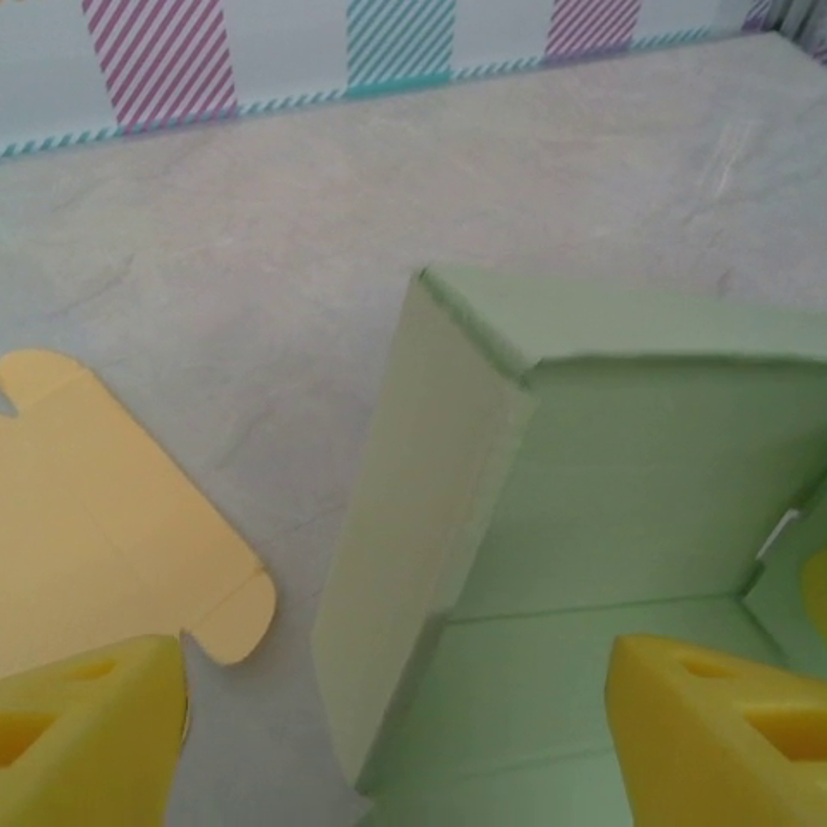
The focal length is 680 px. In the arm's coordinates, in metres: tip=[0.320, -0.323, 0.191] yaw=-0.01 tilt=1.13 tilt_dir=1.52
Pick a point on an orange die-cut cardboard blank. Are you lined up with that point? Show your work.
Orange die-cut cardboard blank: pixel (30, 538)
Where the gripper would land if lowered straight down: below the picture
Gap right in the picture ≈ -0.142 m
Gap up in the picture ≈ 0.108 m
Picture right, in the arm's axes = (cos(yaw), sin(yaw)) = (cos(-0.01), sin(-0.01)) = (1.000, -0.010)
Picture up, in the arm's axes = (-sin(yaw), cos(yaw)) = (0.010, 1.000)
Move = gap right × picture right + gap up × picture up = -0.142 × (1.000, -0.010) + 0.108 × (0.010, 1.000) = (-0.141, 0.109) m
New position = tip + move = (0.320, -0.323) + (-0.141, 0.109) = (0.179, -0.214) m
Length of the move = √((-0.141)² + 0.109²) = 0.178 m
Lined up (within 0.02 m)? 0.178 ≥ 0.02, so no
